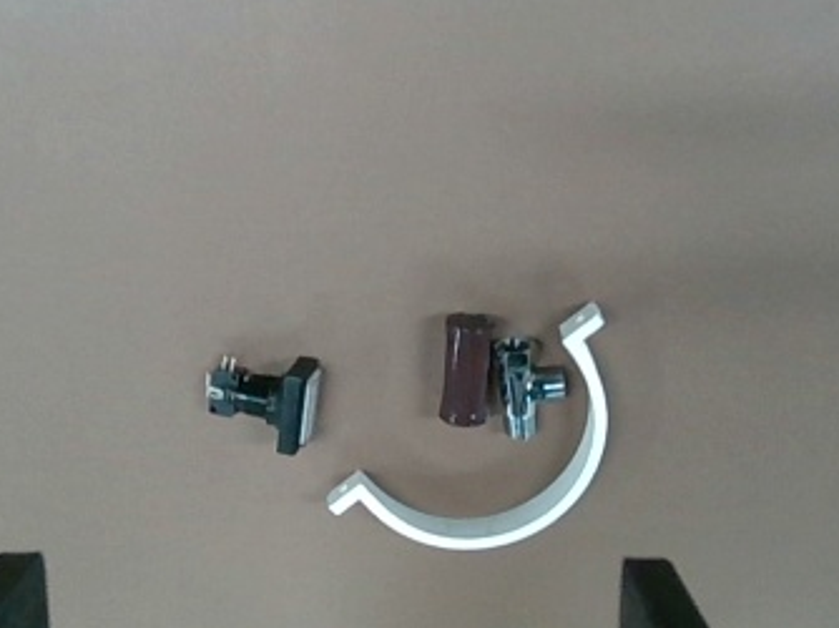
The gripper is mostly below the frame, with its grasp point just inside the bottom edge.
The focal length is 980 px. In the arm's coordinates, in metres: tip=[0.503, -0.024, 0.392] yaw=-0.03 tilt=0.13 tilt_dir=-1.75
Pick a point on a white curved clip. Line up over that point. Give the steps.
White curved clip: pixel (533, 516)
Where the gripper would land: (389, 201)
Offset right in the image ~ 0.082 m
Offset up in the image ~ -0.191 m
Image right, in the arm's axes = (cos(yaw), sin(yaw)) = (cos(-0.03), sin(-0.03)) = (1.000, -0.030)
Image up, in the arm's axes = (-sin(yaw), cos(yaw)) = (0.030, 1.000)
Move = offset right * image right + offset up * image up = 0.082 * (1.000, -0.030) + (-0.191) * (0.030, 1.000) = (0.076, -0.193) m
Target = tip + move = (0.503, -0.024) + (0.076, -0.193) = (0.579, -0.217) m
Distance to move = sqrt(0.076**2 + (-0.193)**2) = 0.207 m
Lined up already (within 0.02 m)? 0.207 >= 0.02, so no
